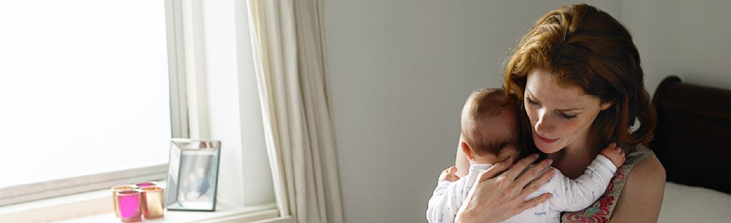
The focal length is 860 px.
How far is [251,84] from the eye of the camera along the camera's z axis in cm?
261

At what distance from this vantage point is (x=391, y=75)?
286 centimetres

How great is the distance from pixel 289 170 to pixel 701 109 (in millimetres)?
1438

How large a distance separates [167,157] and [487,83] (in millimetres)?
1156

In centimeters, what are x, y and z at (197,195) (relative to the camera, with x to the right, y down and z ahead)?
(-52, 26, 265)

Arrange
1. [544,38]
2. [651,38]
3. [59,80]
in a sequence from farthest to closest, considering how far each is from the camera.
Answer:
[651,38], [59,80], [544,38]

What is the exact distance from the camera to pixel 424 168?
2998mm

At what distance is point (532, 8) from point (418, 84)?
0.56 m

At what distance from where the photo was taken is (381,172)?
2.90 metres

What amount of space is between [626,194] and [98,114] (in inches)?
67.1

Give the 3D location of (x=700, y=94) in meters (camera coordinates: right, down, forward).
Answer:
(1.15, -0.06, 2.95)

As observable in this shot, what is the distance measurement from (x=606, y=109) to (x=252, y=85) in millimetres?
1263

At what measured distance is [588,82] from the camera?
4.97 ft

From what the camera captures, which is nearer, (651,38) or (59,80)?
(59,80)

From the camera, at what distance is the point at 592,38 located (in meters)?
1.51

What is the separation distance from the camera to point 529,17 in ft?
10.3

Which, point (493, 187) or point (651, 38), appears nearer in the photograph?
point (493, 187)

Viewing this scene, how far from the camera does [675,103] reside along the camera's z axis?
9.93 feet

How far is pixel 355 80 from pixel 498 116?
112cm

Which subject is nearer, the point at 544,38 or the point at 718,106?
the point at 544,38

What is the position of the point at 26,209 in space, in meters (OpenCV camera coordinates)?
(-0.99, 0.28, 2.48)

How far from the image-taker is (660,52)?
3.21 m

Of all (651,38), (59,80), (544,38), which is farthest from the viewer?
(651,38)
